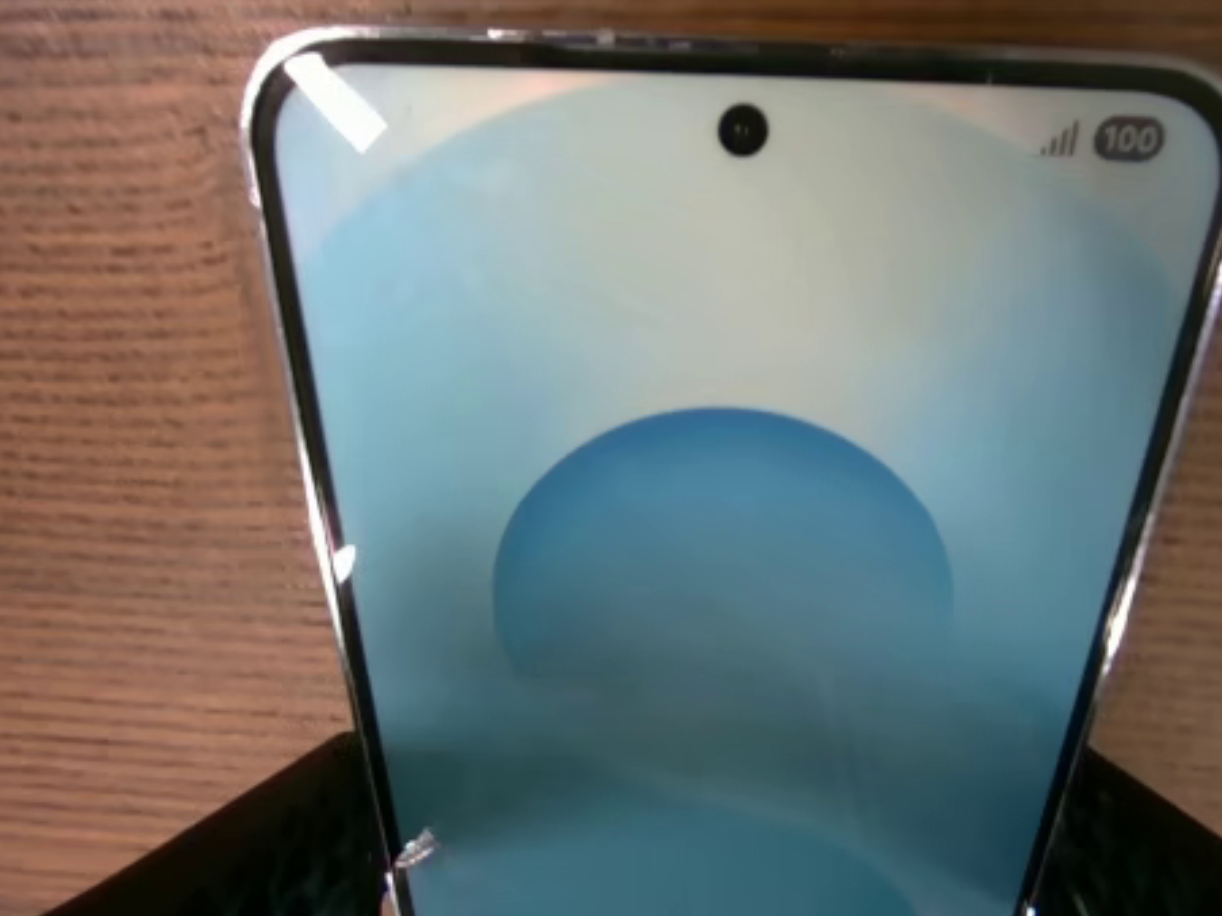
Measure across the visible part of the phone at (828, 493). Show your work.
Real size ≈ 7.0 cm
Edge pixels: (310, 493), (1158, 493)
Apparent size = 1158 - 310 = 848 px
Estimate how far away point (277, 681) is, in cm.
10.0
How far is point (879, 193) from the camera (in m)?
0.063
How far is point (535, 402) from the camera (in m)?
0.069
